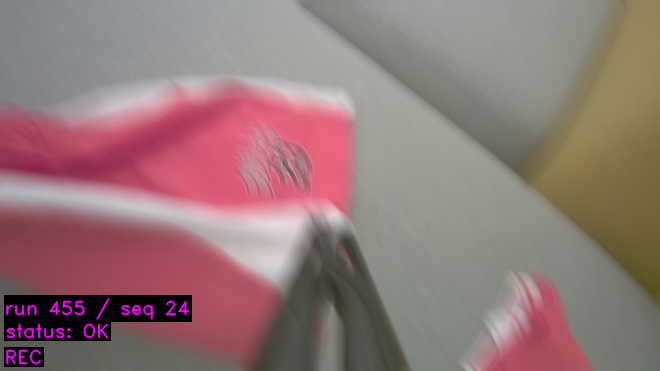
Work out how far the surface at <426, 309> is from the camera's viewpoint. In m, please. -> 0.246 m
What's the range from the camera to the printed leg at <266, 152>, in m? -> 0.271 m
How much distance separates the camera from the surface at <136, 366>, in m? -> 0.197 m
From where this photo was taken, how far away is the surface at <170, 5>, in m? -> 0.346 m
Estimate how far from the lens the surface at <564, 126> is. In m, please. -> 0.492 m
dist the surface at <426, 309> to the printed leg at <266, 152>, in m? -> 0.198 m
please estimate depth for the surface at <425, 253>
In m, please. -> 0.268 m
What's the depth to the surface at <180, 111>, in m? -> 0.259 m
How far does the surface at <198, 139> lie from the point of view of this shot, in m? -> 0.265 m
